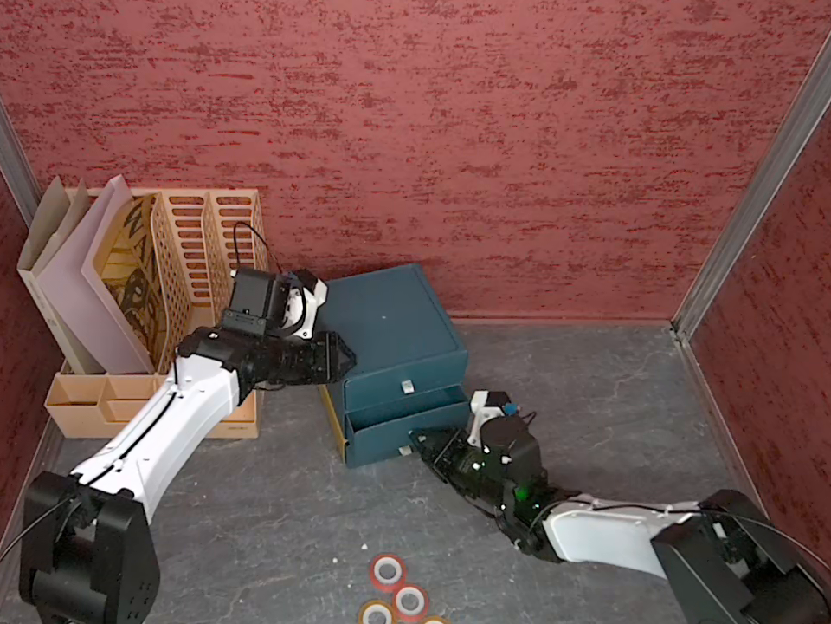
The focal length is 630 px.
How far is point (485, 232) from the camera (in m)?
1.12
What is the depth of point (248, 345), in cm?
64.2
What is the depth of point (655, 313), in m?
1.27
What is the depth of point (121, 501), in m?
0.48
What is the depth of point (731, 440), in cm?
113.0
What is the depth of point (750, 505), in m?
0.52
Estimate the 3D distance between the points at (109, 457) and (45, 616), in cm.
14.1
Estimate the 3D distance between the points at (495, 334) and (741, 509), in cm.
73.1
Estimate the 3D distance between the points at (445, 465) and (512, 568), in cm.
21.8
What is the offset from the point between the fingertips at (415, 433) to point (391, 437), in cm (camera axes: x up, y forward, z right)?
-0.3, -2.1, -3.6
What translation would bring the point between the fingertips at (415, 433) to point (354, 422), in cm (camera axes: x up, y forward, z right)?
1.8, -1.8, -9.0
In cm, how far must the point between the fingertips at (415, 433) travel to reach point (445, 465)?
10.6
